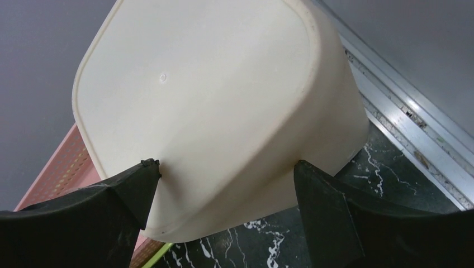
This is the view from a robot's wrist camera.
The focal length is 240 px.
**gap between jaw tips and the pink perforated basket at (68, 173)?**
43.4 cm.

